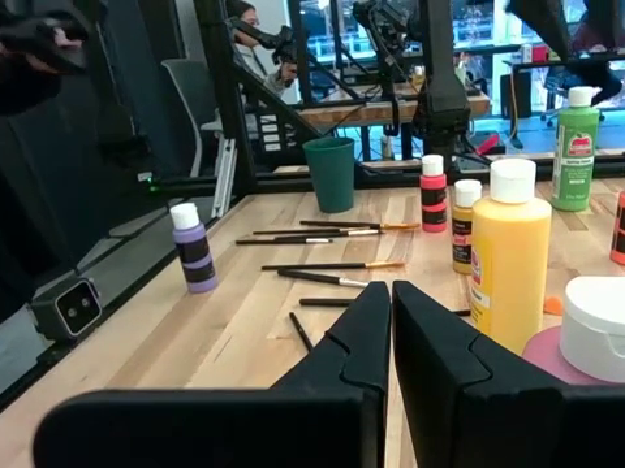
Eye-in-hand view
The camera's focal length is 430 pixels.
If the tall yellow bottle @ (511, 215) is the target, is a leftward correction in the camera view the wrong move?
Yes.

Hit the purple bottle @ (190, 232) from its left side, as seen in the image: would it move toward the picture's middle?
Yes.

If a spotlight crossed the photo starting at the left edge, would it light the tall yellow bottle @ (511, 215) after or before lighting the centre?
After.

With view-space z negative in front of the camera, would the purple bottle @ (190, 232) or the tall yellow bottle @ (511, 215) have a z of greater magnitude? Answer the purple bottle @ (190, 232) or the tall yellow bottle @ (511, 215).
The purple bottle.

If the purple bottle @ (190, 232) and the tall yellow bottle @ (511, 215) were lined up directly in front of the lens without changing how far each is from it, which would be at least partly hidden, the tall yellow bottle @ (511, 215) or the purple bottle @ (190, 232)?
The purple bottle.

